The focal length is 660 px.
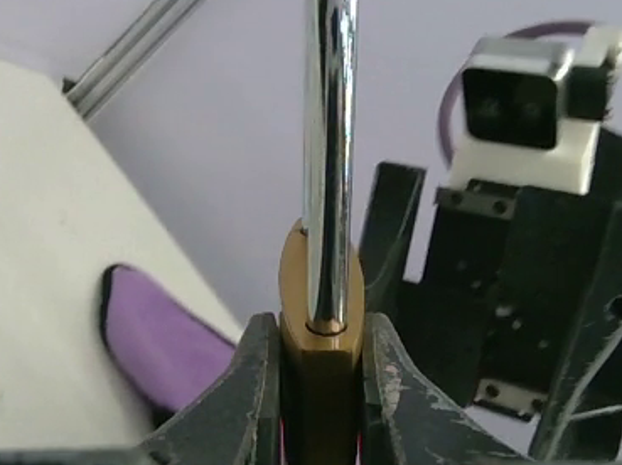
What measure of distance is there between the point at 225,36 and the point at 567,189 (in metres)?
0.64

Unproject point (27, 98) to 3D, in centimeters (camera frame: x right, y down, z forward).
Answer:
(-31.0, -14.7, 73.1)

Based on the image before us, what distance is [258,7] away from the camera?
2.693 ft

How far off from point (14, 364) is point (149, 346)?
11.8 centimetres

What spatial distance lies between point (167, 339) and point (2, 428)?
20.5 centimetres

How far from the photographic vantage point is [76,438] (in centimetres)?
43.1

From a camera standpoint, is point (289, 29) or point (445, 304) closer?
point (445, 304)

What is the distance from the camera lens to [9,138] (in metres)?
0.64

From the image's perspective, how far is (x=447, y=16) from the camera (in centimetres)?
75.5

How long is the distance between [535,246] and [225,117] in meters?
0.62

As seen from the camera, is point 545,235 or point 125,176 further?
point 125,176

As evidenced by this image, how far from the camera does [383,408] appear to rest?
9.1 centimetres

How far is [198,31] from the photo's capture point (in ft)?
2.77

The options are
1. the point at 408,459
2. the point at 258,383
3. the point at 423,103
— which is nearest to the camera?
the point at 408,459

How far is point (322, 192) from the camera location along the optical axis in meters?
0.10

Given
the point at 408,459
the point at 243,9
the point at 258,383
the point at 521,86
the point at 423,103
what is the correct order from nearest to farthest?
the point at 408,459, the point at 258,383, the point at 521,86, the point at 423,103, the point at 243,9

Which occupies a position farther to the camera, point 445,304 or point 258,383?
point 445,304

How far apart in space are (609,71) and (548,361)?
12.0 centimetres

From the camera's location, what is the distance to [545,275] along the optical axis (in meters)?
0.27

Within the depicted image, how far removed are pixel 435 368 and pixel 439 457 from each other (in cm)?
21.4

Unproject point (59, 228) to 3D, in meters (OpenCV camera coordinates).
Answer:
(-0.225, -0.004, 0.597)

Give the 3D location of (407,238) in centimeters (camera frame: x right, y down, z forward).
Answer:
(4.0, 0.3, 27.4)

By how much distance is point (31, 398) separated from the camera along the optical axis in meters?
0.43
